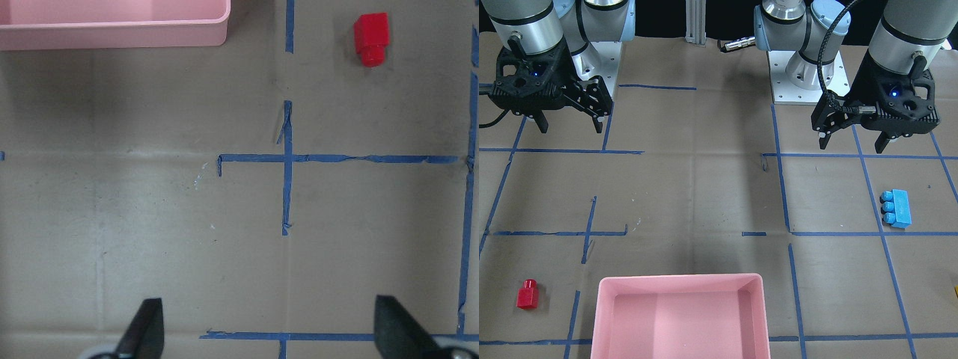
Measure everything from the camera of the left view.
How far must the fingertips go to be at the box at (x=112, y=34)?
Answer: 337 millimetres
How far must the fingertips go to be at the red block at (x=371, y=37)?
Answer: 362 millimetres
